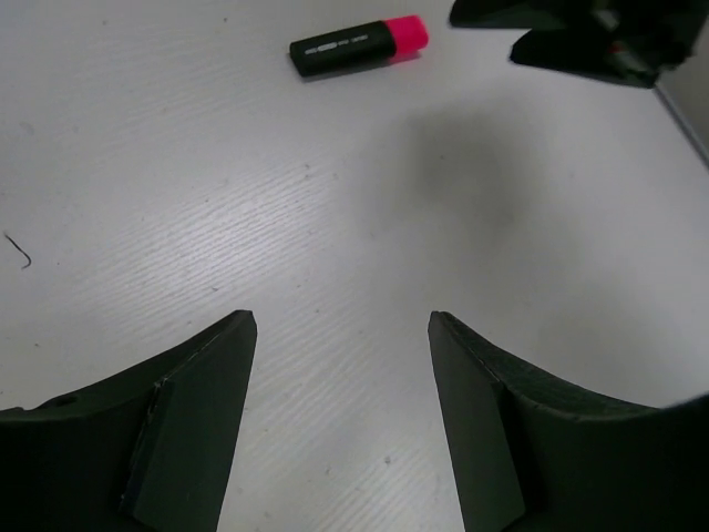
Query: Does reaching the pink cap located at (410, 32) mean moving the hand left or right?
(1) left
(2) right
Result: 2
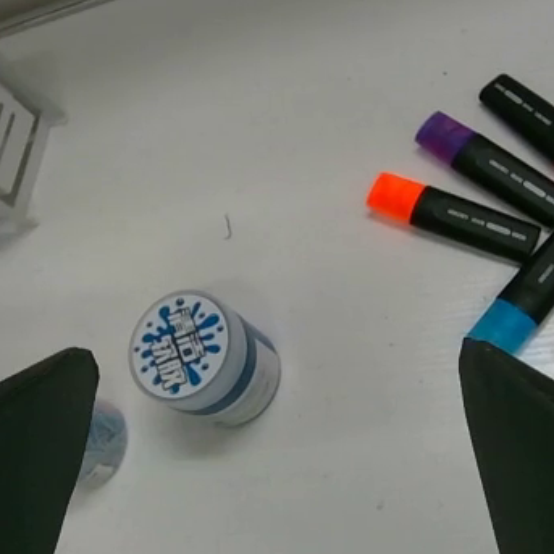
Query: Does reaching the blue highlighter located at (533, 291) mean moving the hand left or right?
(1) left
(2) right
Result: 2
